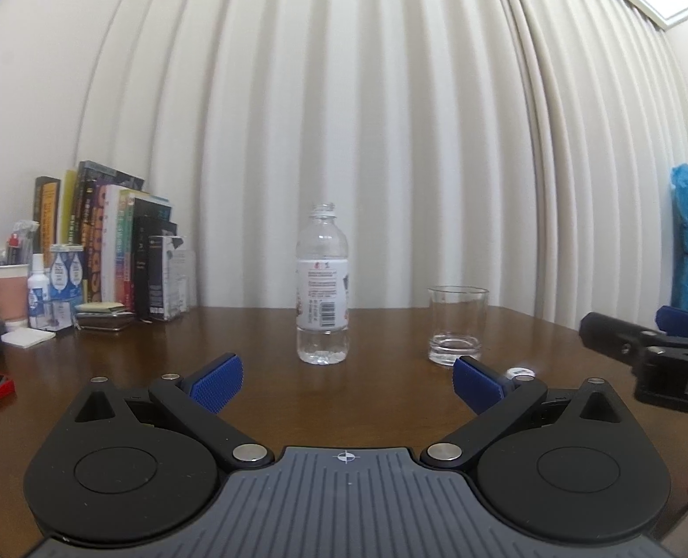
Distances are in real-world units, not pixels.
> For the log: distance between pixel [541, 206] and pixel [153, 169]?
97.2 cm
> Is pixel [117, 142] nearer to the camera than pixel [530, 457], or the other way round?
Pixel [530, 457]
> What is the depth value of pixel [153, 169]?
65.4 cm
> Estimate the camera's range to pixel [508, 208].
75.1 cm
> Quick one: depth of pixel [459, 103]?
72.7 cm
